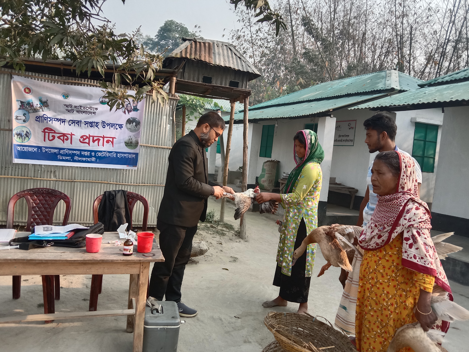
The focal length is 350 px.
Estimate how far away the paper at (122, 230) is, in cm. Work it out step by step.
Edge pixels: (125, 222), (125, 238)
Real size: about 9.4 cm
Size in pixels = 238 - 222 = 16 px
Depth = focal length * real size / size in pixels = 350 * 9.4 / 16 = 205.6 cm
